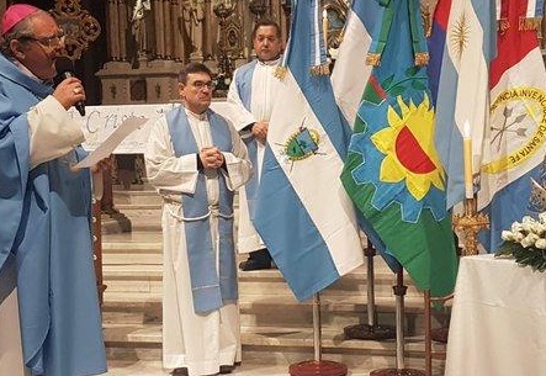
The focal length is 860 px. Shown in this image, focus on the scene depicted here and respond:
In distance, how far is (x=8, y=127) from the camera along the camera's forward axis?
347 centimetres

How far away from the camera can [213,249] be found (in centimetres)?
520

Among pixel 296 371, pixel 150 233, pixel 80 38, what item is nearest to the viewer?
pixel 296 371

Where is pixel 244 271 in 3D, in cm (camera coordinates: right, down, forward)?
(-21, 62, 636)

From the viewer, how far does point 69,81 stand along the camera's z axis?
360cm

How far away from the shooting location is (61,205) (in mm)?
3623

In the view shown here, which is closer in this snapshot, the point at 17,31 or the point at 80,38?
the point at 17,31

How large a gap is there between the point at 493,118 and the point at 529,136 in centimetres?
21

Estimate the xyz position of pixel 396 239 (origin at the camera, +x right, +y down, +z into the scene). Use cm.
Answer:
(62, 26, 427)

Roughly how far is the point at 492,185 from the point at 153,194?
17.4 feet

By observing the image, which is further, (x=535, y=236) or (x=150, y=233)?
(x=150, y=233)

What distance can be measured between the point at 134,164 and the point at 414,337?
582 cm

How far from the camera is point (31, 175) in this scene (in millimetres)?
3586

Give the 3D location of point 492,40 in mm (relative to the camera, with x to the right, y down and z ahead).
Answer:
(1022, -689, 3959)

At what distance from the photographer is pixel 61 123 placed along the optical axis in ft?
11.4

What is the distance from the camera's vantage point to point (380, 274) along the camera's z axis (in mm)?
6116

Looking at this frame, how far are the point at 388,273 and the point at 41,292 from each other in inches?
125

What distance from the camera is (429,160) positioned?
425 cm

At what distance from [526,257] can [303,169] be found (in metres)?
2.06

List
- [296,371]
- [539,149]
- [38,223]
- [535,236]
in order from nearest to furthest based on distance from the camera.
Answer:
[535,236]
[38,223]
[539,149]
[296,371]

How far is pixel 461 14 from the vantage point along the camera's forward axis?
401 centimetres

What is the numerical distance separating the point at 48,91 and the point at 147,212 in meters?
4.87

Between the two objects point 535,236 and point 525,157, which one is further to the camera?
point 525,157
